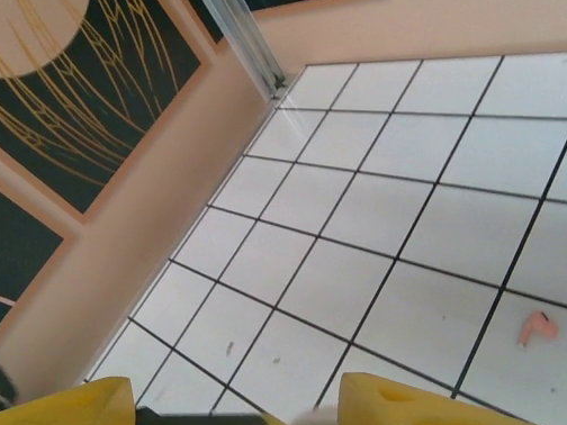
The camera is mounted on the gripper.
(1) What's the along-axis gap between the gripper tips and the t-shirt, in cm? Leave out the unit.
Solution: T-shirt not visible.
